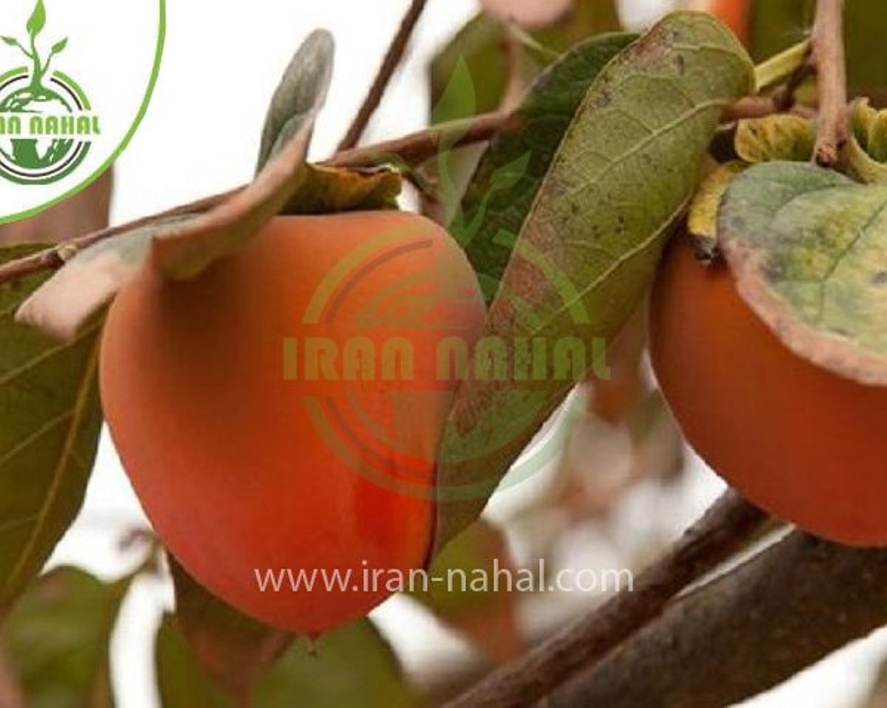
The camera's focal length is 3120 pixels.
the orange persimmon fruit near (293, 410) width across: 7 cm
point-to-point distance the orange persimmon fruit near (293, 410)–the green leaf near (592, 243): 6 cm
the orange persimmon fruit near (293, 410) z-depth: 57 cm
